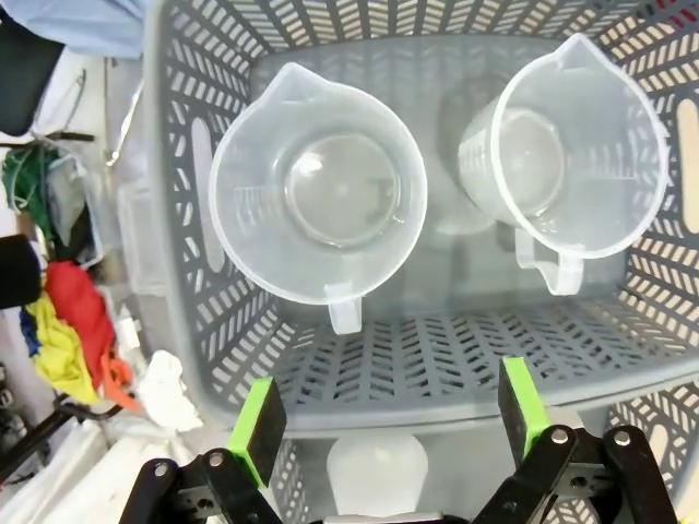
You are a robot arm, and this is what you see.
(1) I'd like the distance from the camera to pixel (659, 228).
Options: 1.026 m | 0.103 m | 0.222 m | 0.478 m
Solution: 0.222 m
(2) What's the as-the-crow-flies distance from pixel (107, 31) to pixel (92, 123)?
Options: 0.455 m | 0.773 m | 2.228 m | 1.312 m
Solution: 0.455 m
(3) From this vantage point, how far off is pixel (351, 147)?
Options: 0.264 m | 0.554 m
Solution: 0.264 m
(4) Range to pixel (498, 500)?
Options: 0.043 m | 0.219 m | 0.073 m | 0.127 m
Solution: 0.073 m
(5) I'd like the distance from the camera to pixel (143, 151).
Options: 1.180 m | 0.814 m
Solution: 1.180 m
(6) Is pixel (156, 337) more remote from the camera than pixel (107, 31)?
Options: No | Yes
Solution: Yes
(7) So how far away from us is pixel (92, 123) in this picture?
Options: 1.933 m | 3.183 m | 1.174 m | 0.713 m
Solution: 1.174 m
